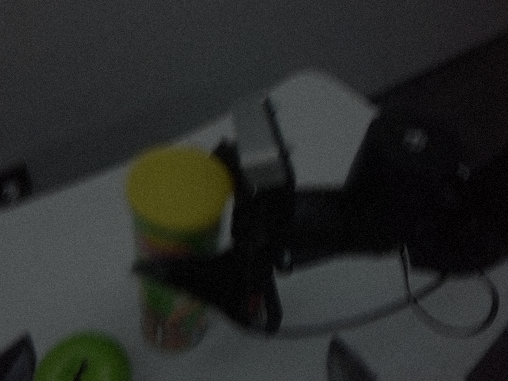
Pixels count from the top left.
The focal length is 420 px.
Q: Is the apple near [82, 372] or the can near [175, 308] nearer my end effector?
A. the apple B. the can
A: B. the can
